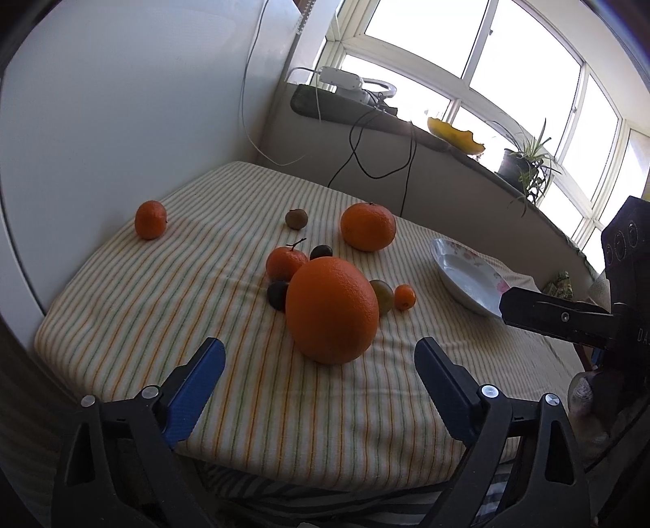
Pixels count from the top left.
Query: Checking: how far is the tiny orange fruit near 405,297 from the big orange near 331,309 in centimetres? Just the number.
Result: 11.7
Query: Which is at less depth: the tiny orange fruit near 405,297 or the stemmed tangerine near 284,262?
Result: stemmed tangerine
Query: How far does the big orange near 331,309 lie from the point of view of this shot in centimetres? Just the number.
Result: 14.7
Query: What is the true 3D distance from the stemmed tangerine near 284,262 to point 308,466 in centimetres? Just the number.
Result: 15.3
